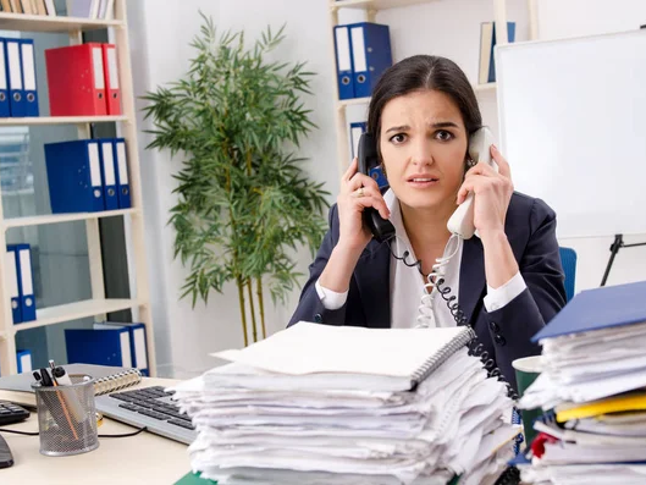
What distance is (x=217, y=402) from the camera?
100 cm

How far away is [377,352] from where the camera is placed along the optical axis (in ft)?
3.37

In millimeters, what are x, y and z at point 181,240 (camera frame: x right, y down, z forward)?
(-670, -12, 4582)

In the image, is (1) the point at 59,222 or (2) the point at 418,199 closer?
(2) the point at 418,199

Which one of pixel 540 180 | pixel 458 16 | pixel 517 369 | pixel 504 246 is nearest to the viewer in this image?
pixel 517 369

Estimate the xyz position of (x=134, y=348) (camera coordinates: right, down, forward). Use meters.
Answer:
(-0.85, 0.48, 4.38)

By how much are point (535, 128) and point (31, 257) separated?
2.30m

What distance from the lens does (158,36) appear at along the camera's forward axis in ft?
15.4

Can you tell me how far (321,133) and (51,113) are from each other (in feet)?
4.13

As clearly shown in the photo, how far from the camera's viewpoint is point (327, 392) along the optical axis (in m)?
0.95

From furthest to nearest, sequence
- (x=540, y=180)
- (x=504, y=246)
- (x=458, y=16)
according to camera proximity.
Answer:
(x=458, y=16), (x=540, y=180), (x=504, y=246)

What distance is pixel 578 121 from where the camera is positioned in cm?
343

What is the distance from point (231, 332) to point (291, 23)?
1.58 metres

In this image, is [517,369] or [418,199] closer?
[517,369]

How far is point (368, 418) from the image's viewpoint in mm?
943

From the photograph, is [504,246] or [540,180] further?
[540,180]

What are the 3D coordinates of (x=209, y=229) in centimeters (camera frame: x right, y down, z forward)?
(-53, -6, 455)

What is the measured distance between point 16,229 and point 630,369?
398 centimetres

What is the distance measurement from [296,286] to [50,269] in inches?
46.8

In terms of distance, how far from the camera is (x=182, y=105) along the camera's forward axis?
456cm

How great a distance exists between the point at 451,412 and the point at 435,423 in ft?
0.16

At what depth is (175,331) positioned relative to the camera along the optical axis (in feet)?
15.6

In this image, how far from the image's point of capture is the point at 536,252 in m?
1.94
